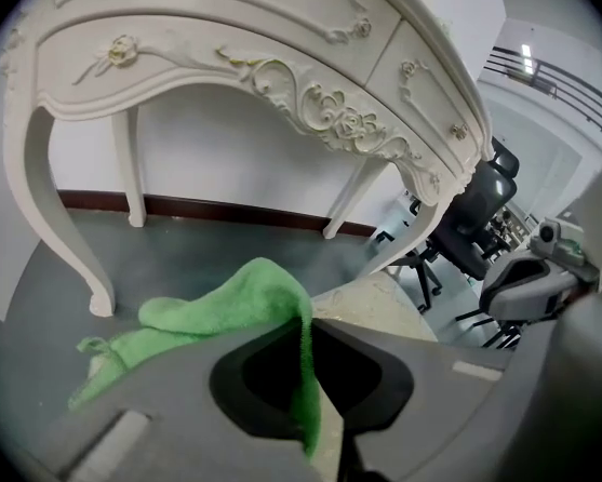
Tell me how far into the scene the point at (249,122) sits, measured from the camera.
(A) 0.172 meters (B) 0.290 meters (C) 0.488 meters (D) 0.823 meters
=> C
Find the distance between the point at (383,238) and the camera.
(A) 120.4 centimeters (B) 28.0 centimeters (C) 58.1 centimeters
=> A
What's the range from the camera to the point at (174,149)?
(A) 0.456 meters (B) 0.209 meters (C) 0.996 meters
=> A
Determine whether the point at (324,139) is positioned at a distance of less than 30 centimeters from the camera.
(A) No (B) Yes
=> B
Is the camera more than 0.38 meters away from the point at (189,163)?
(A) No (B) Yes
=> B
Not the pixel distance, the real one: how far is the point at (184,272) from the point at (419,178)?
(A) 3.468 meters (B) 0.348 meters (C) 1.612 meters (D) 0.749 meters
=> D
